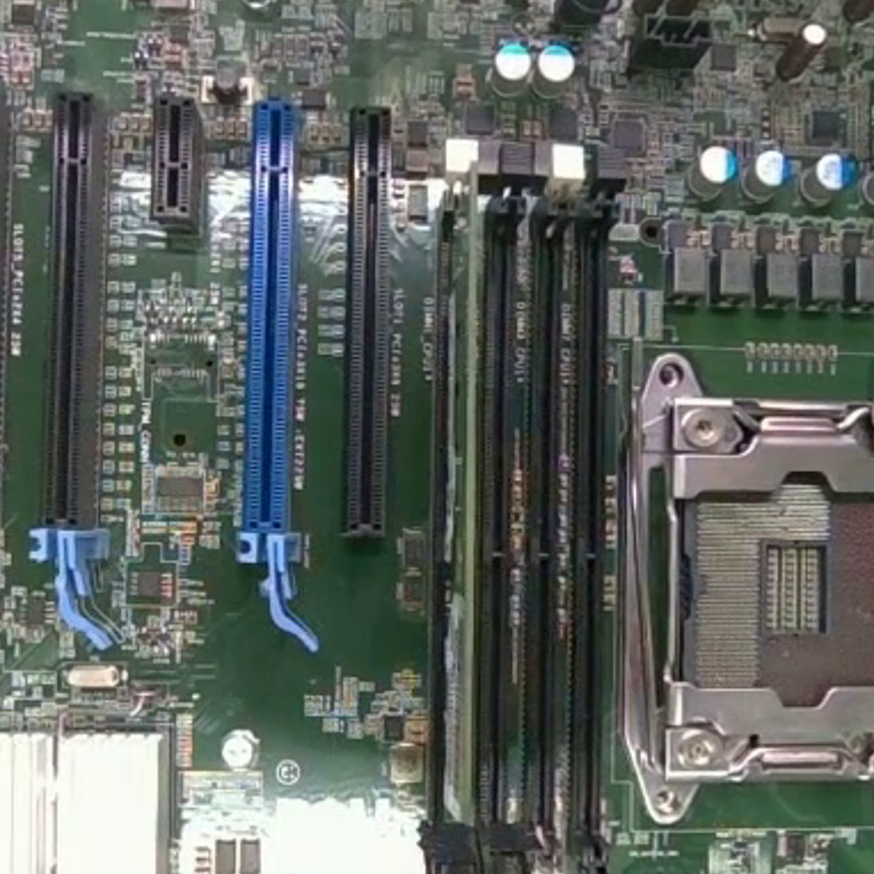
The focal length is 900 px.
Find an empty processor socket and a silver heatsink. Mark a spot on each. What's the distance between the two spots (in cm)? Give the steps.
Empty processor socket: at (799, 559), depth ≈ 20.1 cm
Silver heatsink: at (46, 840), depth ≈ 18.4 cm
Difference across the image ≈ 17.1 cm
Depth difference = 20.1 - 18.4 = 1.7 cm
Distance = sqrt(difference across the image^2 + depth difference^2) = sqrt(17.1^2 + 1.7^2) = 17.2 cm
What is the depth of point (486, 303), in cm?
19.8
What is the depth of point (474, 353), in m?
0.20
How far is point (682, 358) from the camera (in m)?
0.20
